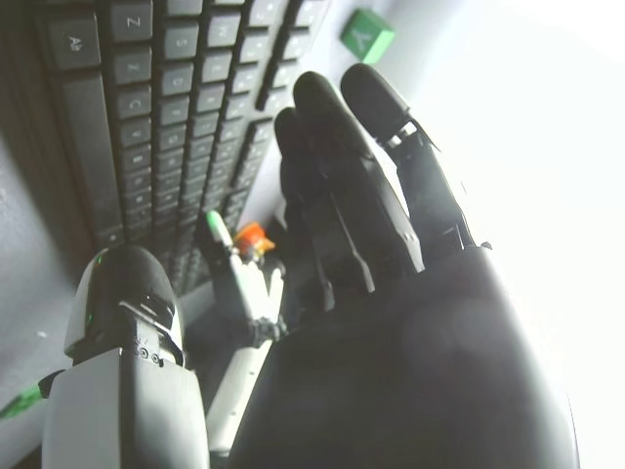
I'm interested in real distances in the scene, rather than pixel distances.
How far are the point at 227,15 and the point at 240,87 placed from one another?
0.149 feet

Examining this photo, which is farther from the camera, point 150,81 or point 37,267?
point 37,267

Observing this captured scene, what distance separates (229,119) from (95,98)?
0.081 m

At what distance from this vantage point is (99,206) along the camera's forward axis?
18.6cm

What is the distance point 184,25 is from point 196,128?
0.062 m

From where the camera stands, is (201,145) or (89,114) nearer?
(89,114)

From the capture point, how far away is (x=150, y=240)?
0.260 m

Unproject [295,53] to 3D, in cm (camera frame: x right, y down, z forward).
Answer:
(-2.3, -11.7, 19.2)

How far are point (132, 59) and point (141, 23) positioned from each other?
0.015 meters

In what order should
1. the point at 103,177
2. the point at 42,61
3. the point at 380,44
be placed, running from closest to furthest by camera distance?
1. the point at 42,61
2. the point at 103,177
3. the point at 380,44

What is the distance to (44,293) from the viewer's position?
243mm

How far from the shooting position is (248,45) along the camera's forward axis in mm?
162

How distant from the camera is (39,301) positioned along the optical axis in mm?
246

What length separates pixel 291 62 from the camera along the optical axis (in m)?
0.198

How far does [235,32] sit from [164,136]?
0.216ft

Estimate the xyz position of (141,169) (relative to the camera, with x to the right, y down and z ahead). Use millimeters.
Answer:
(-112, -46, 186)

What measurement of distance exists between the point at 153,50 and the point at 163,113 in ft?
0.114

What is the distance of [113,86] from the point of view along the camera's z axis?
0.433ft

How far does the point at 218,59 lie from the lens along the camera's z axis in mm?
156

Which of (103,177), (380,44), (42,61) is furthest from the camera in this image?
(380,44)

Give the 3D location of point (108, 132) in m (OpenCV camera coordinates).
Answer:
(-0.105, -0.055, 0.149)

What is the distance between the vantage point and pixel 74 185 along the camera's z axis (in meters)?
0.166

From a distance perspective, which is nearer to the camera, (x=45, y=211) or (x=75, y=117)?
(x=75, y=117)
